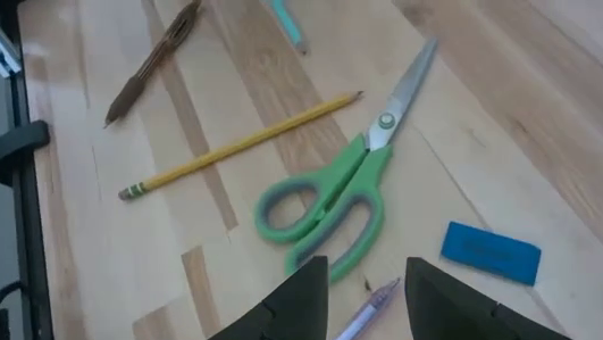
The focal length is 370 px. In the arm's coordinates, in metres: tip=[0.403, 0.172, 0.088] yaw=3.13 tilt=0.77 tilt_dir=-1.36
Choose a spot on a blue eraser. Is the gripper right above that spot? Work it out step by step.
Blue eraser: pixel (504, 256)
Where the gripper would land: (390, 310)
Error right in the picture ≈ 0.063 m
Error up in the picture ≈ 0.027 m
Picture right, in the arm's axes = (cos(yaw), sin(yaw)) = (cos(3.13), sin(3.13)) = (-1.000, 0.012)
Picture up, in the arm's axes = (-sin(yaw), cos(yaw)) = (-0.012, -1.000)
Move = error right × picture right + error up × picture up = 0.063 × (-1.000, 0.012) + 0.027 × (-0.012, -1.000) = (-0.063, -0.026) m
New position = tip + move = (0.403, 0.172) + (-0.063, -0.026) = (0.340, 0.146) m
Distance to move = √((-0.063)² + (-0.026)²) = 0.068 m
Lined up (within 0.02 m)? 0.068 ≥ 0.02, so no
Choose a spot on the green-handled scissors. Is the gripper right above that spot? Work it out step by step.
Green-handled scissors: pixel (343, 183)
Where the gripper would land: (390, 310)
Error right in the picture ≈ -0.025 m
Error up in the picture ≈ 0.078 m
Picture right, in the arm's axes = (cos(yaw), sin(yaw)) = (cos(3.13), sin(3.13)) = (-1.000, 0.012)
Picture up, in the arm's axes = (-sin(yaw), cos(yaw)) = (-0.012, -1.000)
Move = error right × picture right + error up × picture up = -0.025 × (-1.000, 0.012) + 0.078 × (-0.012, -1.000) = (0.024, -0.078) m
New position = tip + move = (0.403, 0.172) + (0.024, -0.078) = (0.427, 0.094) m
Distance to move = √(0.024² + (-0.078)²) = 0.082 m
Lined up (within 0.02 m)? 0.082 ≥ 0.02, so no
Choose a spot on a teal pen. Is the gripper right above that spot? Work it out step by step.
Teal pen: pixel (290, 27)
Where the gripper would land: (390, 310)
Error right in the picture ≈ -0.069 m
Error up in the picture ≈ 0.222 m
Picture right, in the arm's axes = (cos(yaw), sin(yaw)) = (cos(3.13), sin(3.13)) = (-1.000, 0.012)
Picture up, in the arm's axes = (-sin(yaw), cos(yaw)) = (-0.012, -1.000)
Move = error right × picture right + error up × picture up = -0.069 × (-1.000, 0.012) + 0.222 × (-0.012, -1.000) = (0.066, -0.223) m
New position = tip + move = (0.403, 0.172) + (0.066, -0.223) = (0.469, -0.051) m
Distance to move = √(0.066² + (-0.223)²) = 0.233 m
Lined up (within 0.02 m)? 0.233 ≥ 0.02, so no
